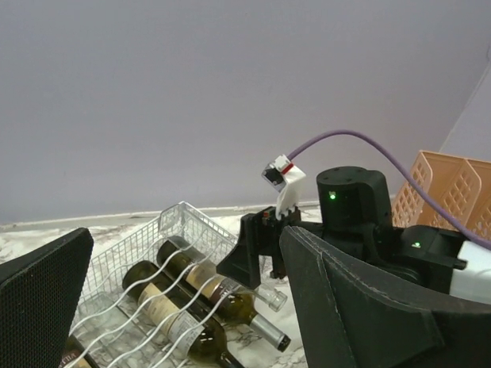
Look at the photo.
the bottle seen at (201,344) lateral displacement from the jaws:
right by 5 mm
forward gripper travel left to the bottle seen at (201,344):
80 mm
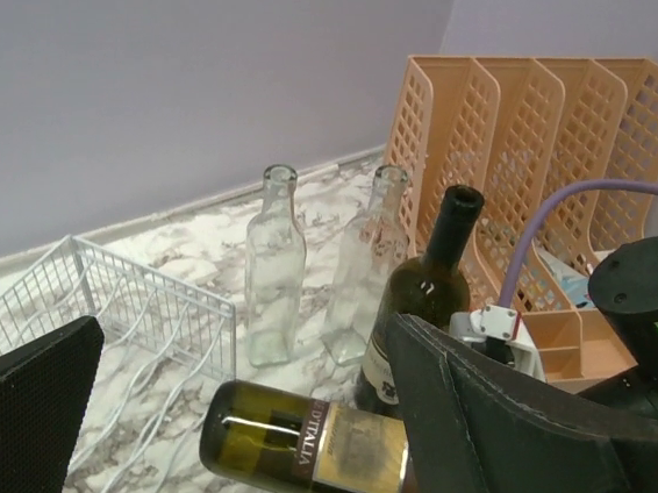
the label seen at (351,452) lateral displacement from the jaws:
right by 64 mm
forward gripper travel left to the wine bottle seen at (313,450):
41 mm
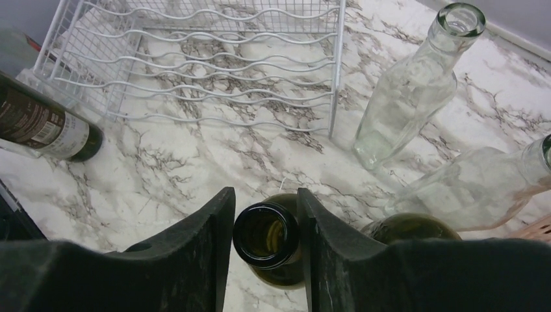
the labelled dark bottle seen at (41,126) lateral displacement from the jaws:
left by 302 mm
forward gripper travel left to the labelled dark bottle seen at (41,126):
184 mm
